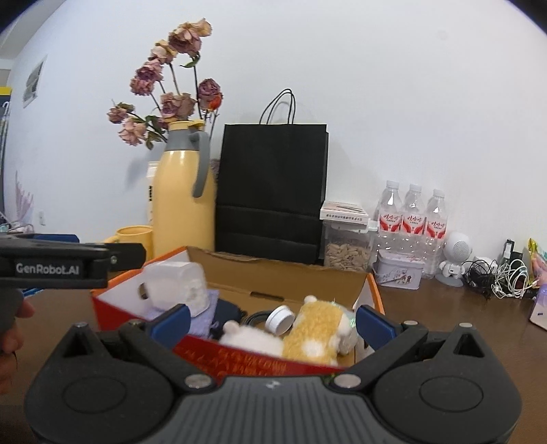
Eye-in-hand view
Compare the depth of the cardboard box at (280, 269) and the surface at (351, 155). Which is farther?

The surface at (351, 155).

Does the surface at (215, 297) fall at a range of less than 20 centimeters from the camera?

No.

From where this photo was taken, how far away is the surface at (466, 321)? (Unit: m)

About 0.366 meters.

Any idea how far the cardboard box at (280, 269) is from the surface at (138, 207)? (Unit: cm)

About 66.9 centimeters.

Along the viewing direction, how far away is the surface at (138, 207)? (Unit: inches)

About 32.4 inches.

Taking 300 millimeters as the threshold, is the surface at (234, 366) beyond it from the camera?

No.

